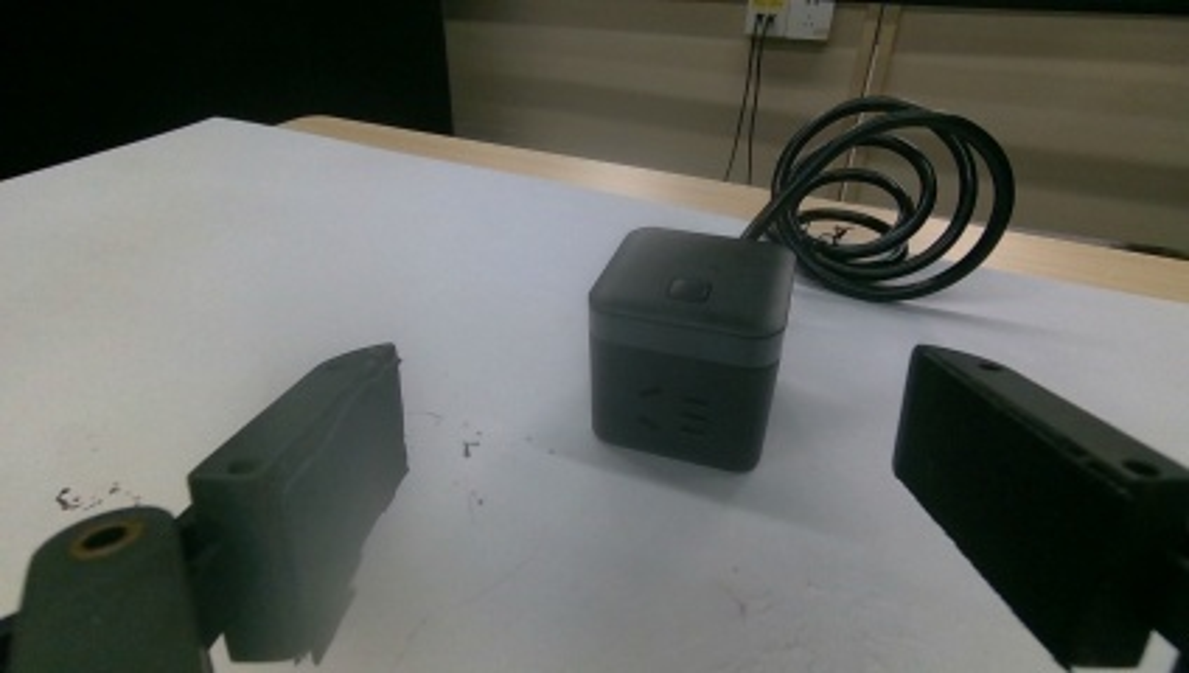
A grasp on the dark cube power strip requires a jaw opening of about 6 centimetres.
